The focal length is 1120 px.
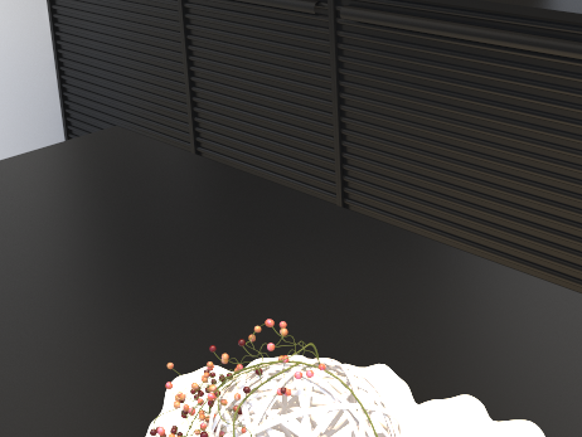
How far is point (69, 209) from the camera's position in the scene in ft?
4.53

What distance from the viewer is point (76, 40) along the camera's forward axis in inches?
144

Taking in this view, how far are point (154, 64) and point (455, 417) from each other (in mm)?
2604

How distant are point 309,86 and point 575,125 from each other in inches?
30.4

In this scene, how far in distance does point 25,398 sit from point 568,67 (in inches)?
60.8

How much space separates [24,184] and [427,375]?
2.31 ft

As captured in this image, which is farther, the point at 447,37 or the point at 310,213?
the point at 447,37

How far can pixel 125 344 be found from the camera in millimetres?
1055

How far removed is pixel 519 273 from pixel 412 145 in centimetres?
148

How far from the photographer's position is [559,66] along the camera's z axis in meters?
2.25

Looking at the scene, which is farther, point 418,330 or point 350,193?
point 350,193

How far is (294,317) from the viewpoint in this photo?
3.58ft

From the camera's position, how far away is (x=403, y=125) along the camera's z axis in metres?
2.61

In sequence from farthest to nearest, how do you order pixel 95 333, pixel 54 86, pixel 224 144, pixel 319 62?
1. pixel 54 86
2. pixel 224 144
3. pixel 319 62
4. pixel 95 333

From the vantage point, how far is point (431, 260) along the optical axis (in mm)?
1196

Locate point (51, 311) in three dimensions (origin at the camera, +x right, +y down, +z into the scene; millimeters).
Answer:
(-244, 96, 1124)

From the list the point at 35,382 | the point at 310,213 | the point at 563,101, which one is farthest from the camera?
the point at 563,101

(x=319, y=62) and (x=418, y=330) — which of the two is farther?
(x=319, y=62)

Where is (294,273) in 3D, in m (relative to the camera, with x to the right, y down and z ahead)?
(0.00, 0.06, 1.18)

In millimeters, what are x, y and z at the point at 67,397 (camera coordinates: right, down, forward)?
(-196, 157, 971)

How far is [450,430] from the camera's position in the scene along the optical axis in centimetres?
87

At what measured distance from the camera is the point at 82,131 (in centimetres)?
380

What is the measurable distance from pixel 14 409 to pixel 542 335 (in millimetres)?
473
